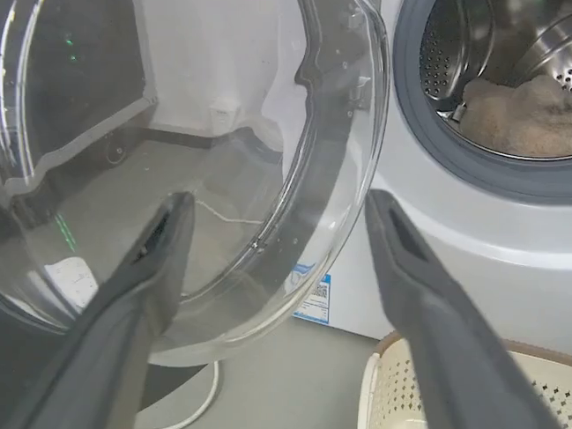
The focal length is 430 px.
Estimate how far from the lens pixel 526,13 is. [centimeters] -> 70.4 cm
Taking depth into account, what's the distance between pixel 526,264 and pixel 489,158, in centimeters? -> 13.8 cm
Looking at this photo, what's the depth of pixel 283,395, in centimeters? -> 66.1 cm
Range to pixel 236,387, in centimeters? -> 67.4 cm
